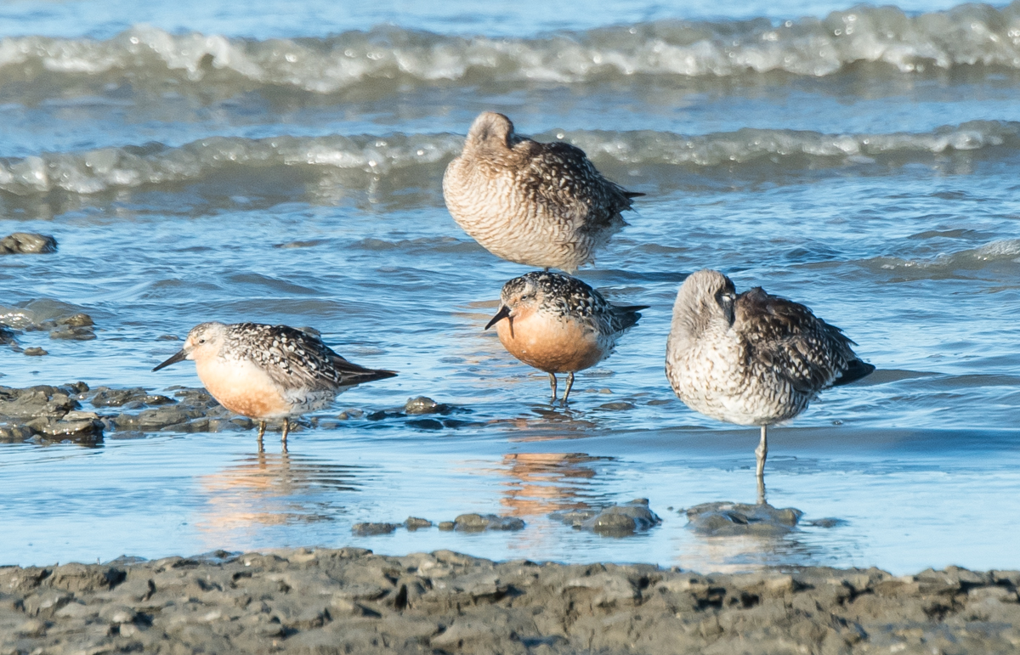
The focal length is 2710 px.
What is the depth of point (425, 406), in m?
14.508
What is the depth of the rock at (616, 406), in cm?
1480.5
